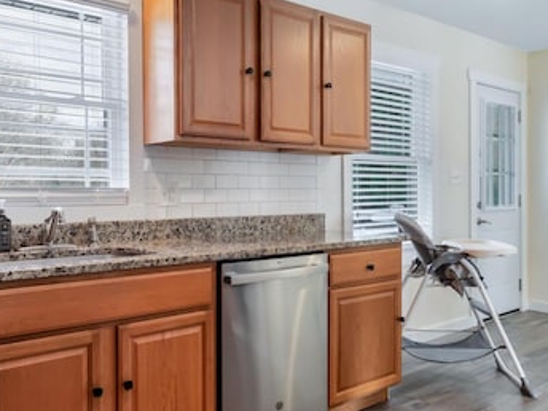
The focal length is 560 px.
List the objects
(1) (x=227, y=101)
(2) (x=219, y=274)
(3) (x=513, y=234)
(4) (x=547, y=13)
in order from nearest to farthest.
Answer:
1. (2) (x=219, y=274)
2. (1) (x=227, y=101)
3. (4) (x=547, y=13)
4. (3) (x=513, y=234)

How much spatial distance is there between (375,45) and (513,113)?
213 centimetres

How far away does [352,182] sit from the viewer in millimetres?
3836

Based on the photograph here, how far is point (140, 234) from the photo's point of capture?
2712 millimetres

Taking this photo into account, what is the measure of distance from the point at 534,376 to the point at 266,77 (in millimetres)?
2505

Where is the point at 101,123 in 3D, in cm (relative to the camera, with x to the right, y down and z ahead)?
(-85, -40, 266)

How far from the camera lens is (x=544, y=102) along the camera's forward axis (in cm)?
543

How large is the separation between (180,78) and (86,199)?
72 centimetres

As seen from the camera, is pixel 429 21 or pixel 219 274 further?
pixel 429 21

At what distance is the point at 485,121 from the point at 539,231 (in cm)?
128

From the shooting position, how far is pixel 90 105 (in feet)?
8.51

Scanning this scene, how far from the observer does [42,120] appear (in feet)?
8.11

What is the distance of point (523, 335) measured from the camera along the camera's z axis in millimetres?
4575

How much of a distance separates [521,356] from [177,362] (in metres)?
2.86

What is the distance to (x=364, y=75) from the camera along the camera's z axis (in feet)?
11.0

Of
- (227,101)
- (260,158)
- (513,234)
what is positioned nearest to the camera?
(227,101)

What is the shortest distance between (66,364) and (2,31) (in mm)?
1467

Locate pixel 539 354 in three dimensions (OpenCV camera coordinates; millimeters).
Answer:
(1852, 1041, 4073)

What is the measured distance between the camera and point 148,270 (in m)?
2.04

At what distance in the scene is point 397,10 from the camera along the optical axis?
4.14 m

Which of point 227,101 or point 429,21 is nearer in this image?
point 227,101

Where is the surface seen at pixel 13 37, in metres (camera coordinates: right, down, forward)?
(-1.15, -0.74, 2.37)

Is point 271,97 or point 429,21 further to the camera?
point 429,21
